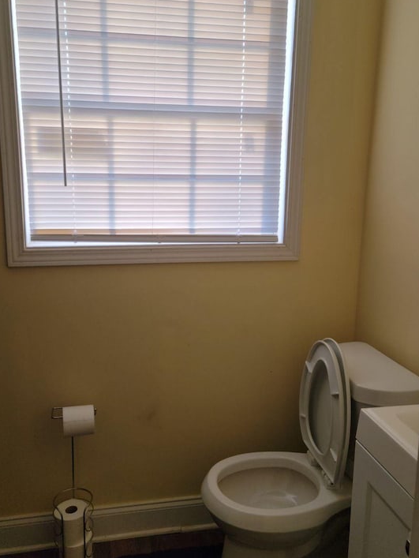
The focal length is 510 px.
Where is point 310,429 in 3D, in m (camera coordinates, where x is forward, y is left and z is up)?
(1.96, -0.39, -0.58)

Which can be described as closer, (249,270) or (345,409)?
(345,409)

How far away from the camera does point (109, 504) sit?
2.13 m

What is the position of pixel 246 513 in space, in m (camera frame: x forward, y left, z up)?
(1.65, -0.12, -0.76)

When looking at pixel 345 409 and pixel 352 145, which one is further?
pixel 352 145

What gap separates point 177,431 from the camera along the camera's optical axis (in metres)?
2.14

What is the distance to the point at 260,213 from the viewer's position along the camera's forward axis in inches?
82.5

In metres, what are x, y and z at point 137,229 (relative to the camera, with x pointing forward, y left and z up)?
(1.99, 0.28, 0.20)

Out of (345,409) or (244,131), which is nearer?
(345,409)

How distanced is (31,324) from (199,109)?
105 centimetres

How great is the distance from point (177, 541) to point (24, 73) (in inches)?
76.5

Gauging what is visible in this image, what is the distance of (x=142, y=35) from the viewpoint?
1850 mm

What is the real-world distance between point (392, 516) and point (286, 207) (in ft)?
3.92

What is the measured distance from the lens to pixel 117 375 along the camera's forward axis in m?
2.04

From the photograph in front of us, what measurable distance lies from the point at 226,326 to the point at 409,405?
797mm

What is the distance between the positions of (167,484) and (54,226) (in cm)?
118

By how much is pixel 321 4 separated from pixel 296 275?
1.04 m

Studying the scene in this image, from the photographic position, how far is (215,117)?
1.98 m

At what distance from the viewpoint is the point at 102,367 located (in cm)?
202

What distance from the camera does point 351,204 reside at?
6.95 feet

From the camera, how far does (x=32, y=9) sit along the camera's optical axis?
69.3 inches
